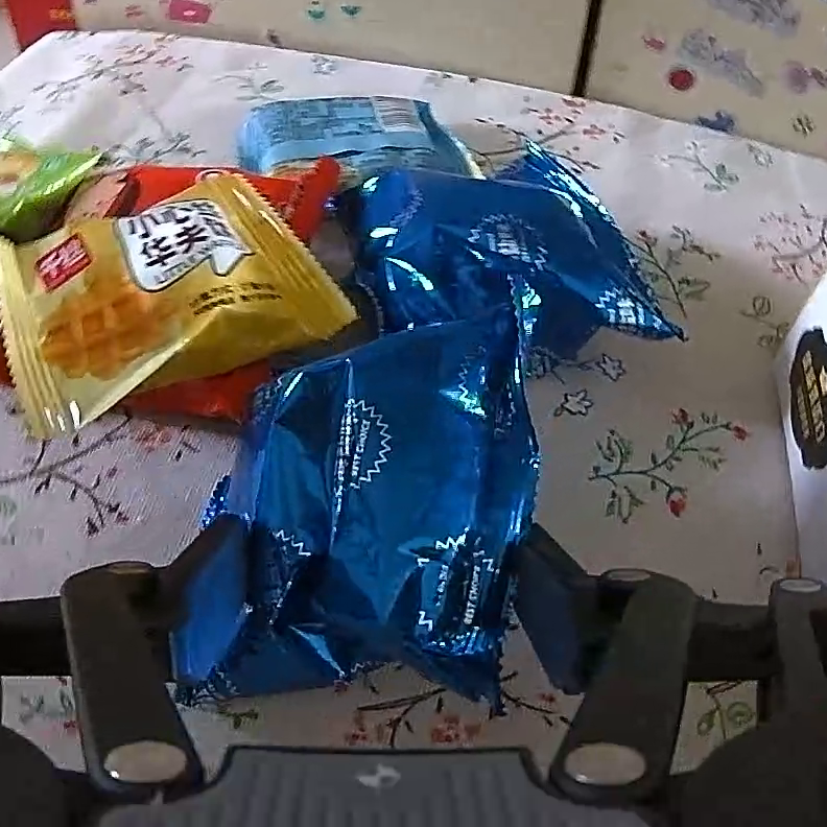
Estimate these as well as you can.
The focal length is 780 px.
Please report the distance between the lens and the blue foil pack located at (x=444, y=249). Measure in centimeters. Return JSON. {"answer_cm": 19.7}
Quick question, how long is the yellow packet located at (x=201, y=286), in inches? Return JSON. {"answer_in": 3.1}
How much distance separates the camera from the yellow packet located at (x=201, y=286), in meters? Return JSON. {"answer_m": 0.185}
